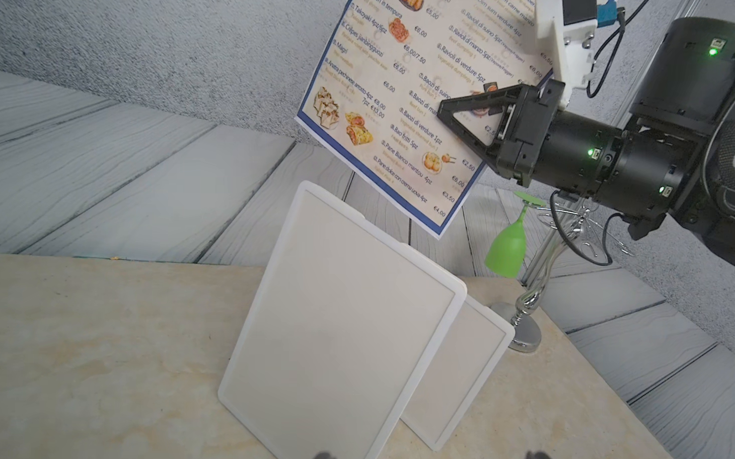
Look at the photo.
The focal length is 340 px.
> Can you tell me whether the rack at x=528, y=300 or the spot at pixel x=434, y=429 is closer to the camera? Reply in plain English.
Comparing the rack at x=528, y=300 and the spot at pixel x=434, y=429, the smaller distance from the camera belongs to the spot at pixel x=434, y=429.
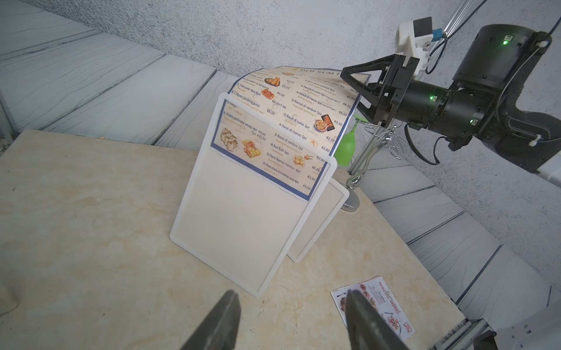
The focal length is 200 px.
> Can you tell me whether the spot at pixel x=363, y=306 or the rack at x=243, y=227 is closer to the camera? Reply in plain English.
Comparing the spot at pixel x=363, y=306 and the rack at x=243, y=227, the smaller distance from the camera belongs to the spot at pixel x=363, y=306.
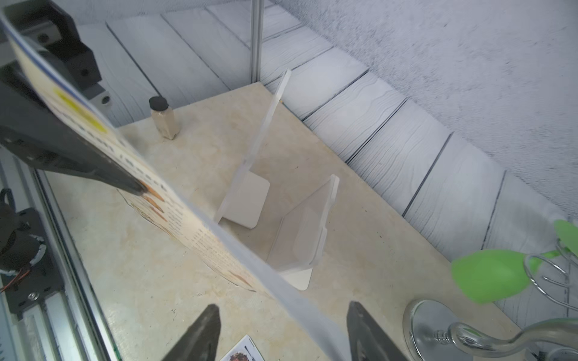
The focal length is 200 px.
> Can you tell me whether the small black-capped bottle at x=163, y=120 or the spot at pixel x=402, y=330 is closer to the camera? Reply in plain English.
Comparing the small black-capped bottle at x=163, y=120 and the spot at pixel x=402, y=330, the smaller distance from the camera belongs to the spot at pixel x=402, y=330.
